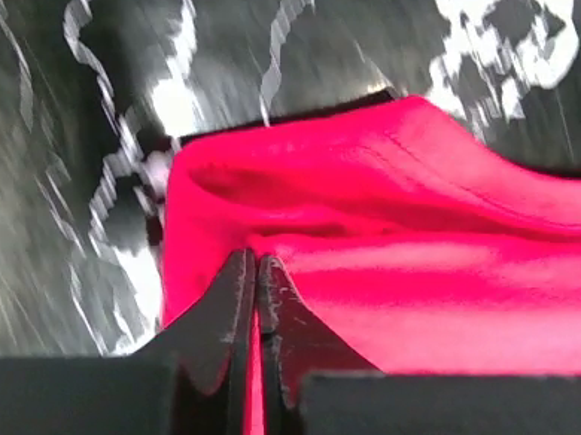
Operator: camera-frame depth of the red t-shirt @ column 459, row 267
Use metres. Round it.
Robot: approx. 0.19 metres
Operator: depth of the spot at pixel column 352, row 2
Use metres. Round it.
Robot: approx. 0.16 metres
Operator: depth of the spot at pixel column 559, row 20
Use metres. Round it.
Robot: approx. 0.19 metres
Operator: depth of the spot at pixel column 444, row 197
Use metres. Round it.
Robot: approx. 0.19 metres
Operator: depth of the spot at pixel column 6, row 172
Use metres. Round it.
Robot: approx. 0.14 metres
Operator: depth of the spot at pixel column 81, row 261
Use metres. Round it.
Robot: approx. 0.16 metres
